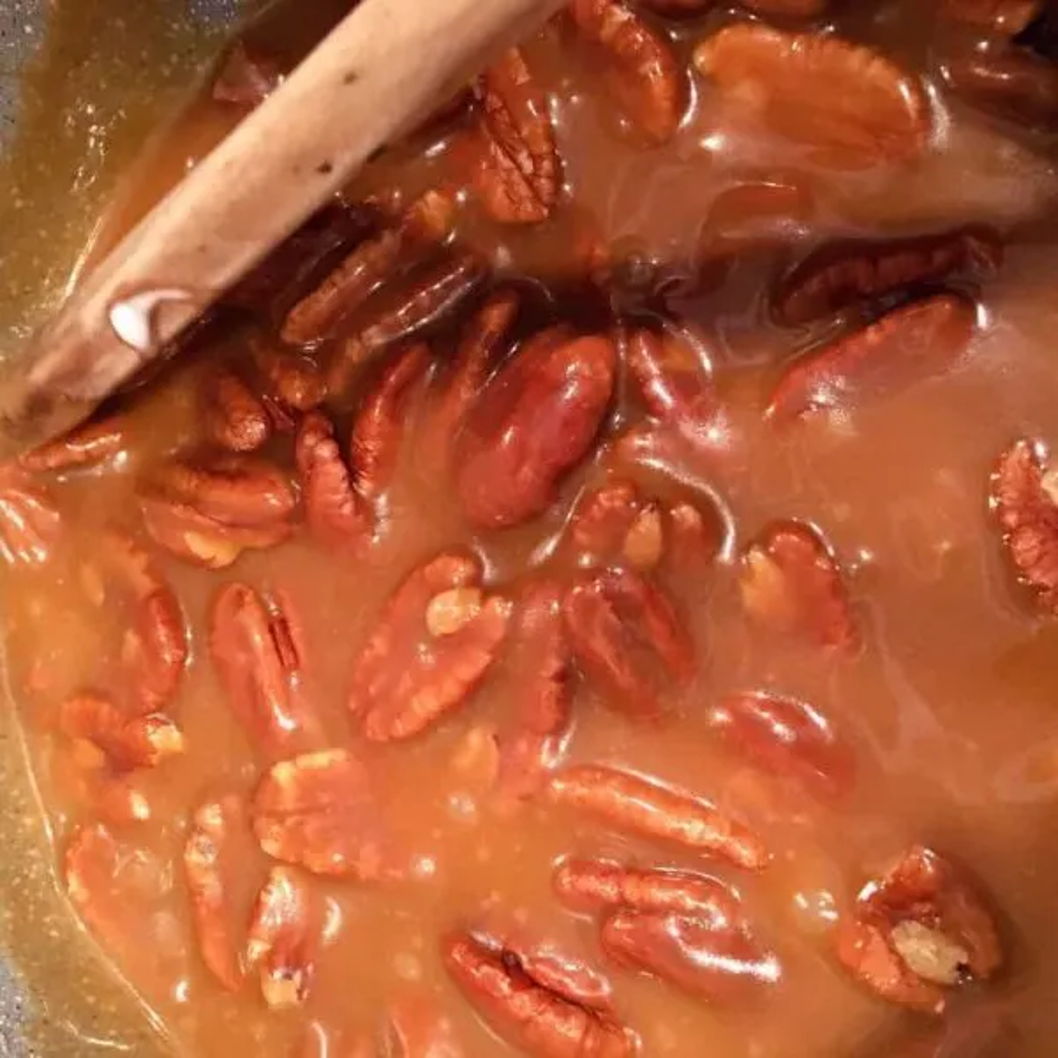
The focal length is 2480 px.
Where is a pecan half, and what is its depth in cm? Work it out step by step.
Location: (820, 92)
Opposite edges: (699, 44), (928, 134)
Size in the image = √((928 − 699)² + (134 − 44)²) = 246 px
Physical size ≈ 3.2 cm
Depth = focal length × physical size ÷ size in the image = 2480 × 3.2 ÷ 246 = 32.3 cm
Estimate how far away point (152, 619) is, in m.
0.354
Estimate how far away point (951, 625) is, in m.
0.323
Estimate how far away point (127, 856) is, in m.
0.364
